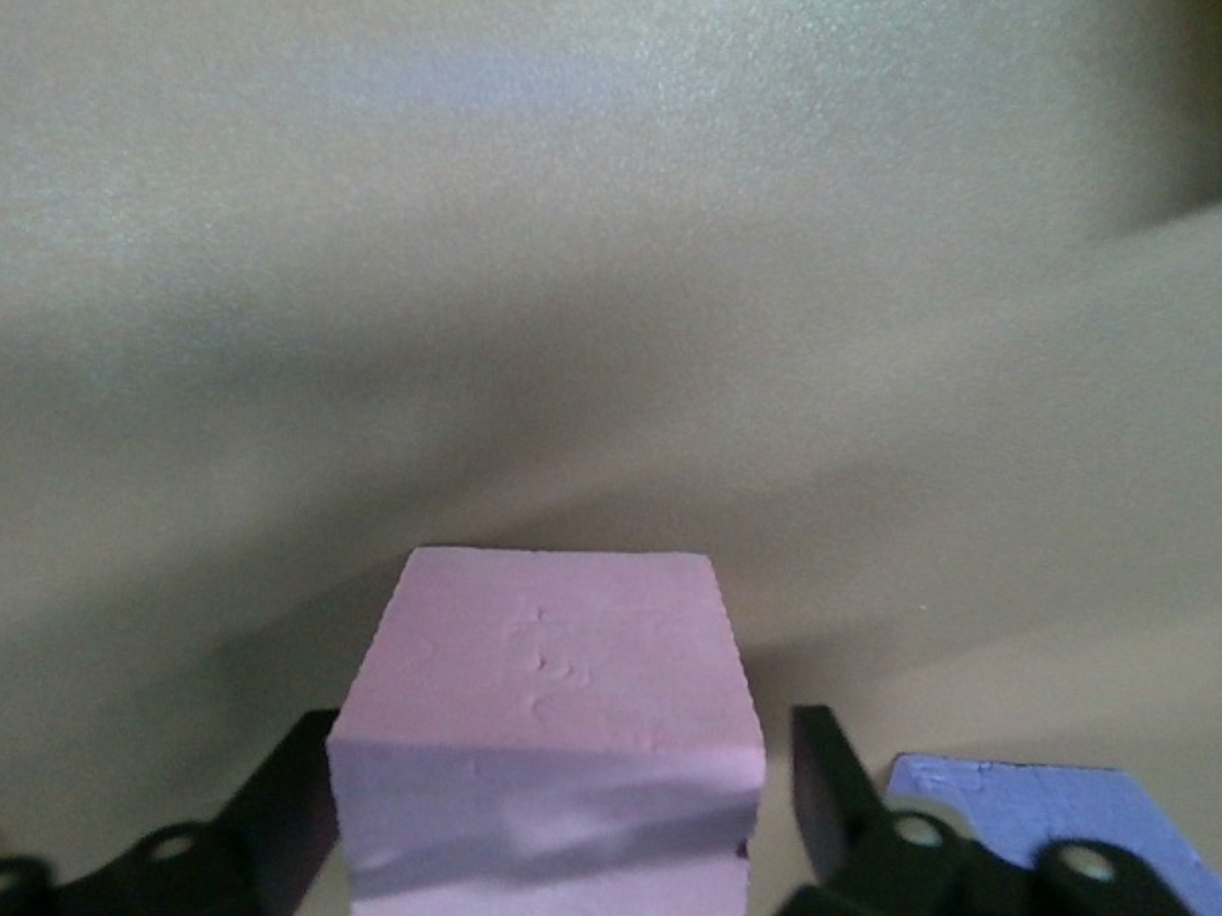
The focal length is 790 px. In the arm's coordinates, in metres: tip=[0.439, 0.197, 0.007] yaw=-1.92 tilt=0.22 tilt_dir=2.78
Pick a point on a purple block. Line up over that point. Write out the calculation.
Purple block: at (1020, 807)
Where the gripper would land: (574, 683)
Offset right in the picture ≈ 0.100 m
Offset up in the picture ≈ -0.027 m
Picture right, in the arm's axes = (cos(yaw), sin(yaw)) = (cos(-1.92), sin(-1.92)) = (-0.342, -0.940)
Picture up, in the arm's axes = (-sin(yaw), cos(yaw)) = (0.940, -0.342)
Move = offset right · picture right + offset up · picture up = 0.100 · (-0.342, -0.940) + (-0.027) · (0.940, -0.342) = (-0.060, -0.085) m
Goal = tip + move = (0.439, 0.197) + (-0.060, -0.085) = (0.379, 0.112) m
Length of the move = √((-0.060)² + (-0.085)²) = 0.104 m
Lined up to begin with (within 0.02 m)? 0.104 ≥ 0.02, so no
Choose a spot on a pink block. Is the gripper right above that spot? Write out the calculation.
Pink block: at (548, 736)
Where the gripper would land: (574, 683)
Offset right in the picture ≈ 0.000 m
Offset up in the picture ≈ 0.032 m (measured parallel to the ground, though from here the point appears below the landing spot)
Picture right, in the arm's axes = (cos(yaw), sin(yaw)) = (cos(-1.92), sin(-1.92)) = (-0.342, -0.940)
Picture up, in the arm's axes = (-sin(yaw), cos(yaw)) = (0.940, -0.342)
Move = offset right · picture right + offset up · picture up = 0.000 · (-0.342, -0.940) + 0.032 · (0.940, -0.342) = (0.030, -0.011) m
Goal = tip + move = (0.439, 0.197) + (0.030, -0.011) = (0.469, 0.186) m
Length of the move = √(0.030² + (-0.011)²) = 0.032 m
Lined up (within 0.02 m)? 0.032 ≥ 0.02, so no
